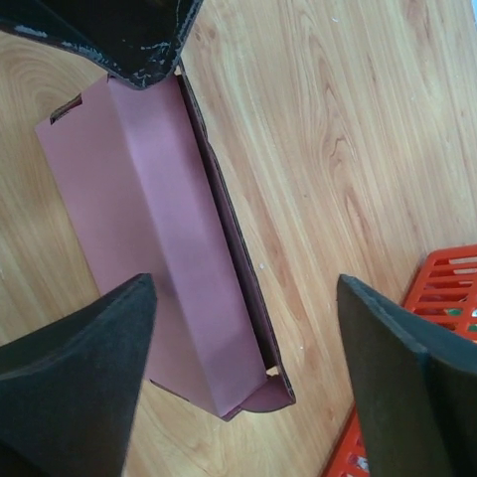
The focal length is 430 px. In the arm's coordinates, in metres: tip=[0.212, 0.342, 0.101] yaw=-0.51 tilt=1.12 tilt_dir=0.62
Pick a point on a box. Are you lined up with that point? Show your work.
Box: pixel (124, 141)
Going straight down, the gripper lands at: (225, 287)
Gap right in the picture ≈ -0.037 m
Gap up in the picture ≈ 0.047 m
Picture right, in the arm's axes = (cos(yaw), sin(yaw)) = (cos(-0.51), sin(-0.51)) = (0.873, -0.488)
Picture up, in the arm's axes = (-sin(yaw), cos(yaw)) = (0.488, 0.873)
Move = gap right × picture right + gap up × picture up = -0.037 × (0.873, -0.488) + 0.047 × (0.488, 0.873) = (-0.009, 0.059) m
New position = tip + move = (0.212, 0.342) + (-0.009, 0.059) = (0.203, 0.401) m
Length of the move = √((-0.009)² + 0.059²) = 0.060 m
Lined up (within 0.02 m)? 0.060 ≥ 0.02, so no
